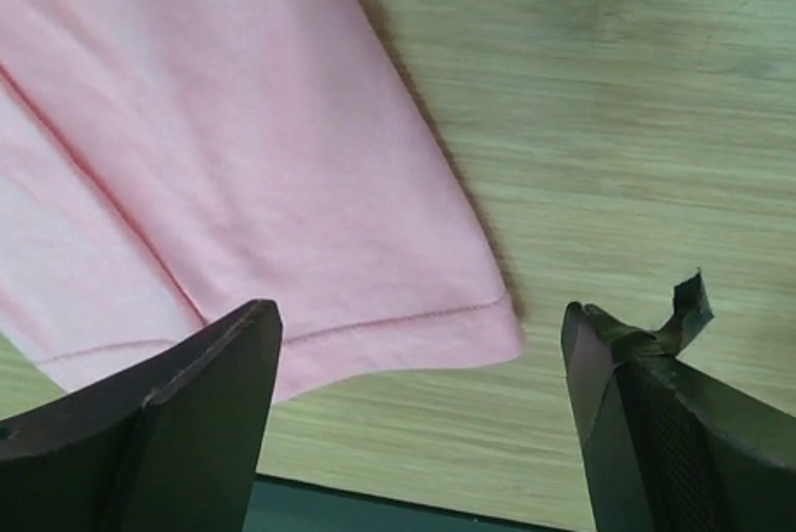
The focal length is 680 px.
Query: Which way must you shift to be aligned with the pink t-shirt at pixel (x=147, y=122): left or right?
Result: To reach the pink t-shirt at pixel (x=147, y=122), the hand has to go left.
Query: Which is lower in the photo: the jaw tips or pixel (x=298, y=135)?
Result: In the photo, the jaw tips appear lower than pixel (x=298, y=135).
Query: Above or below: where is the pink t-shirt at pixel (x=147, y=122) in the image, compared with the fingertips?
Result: In the image, the pink t-shirt at pixel (x=147, y=122) is above the fingertips.
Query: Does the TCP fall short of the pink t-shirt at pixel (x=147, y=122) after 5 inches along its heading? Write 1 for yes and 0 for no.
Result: 0
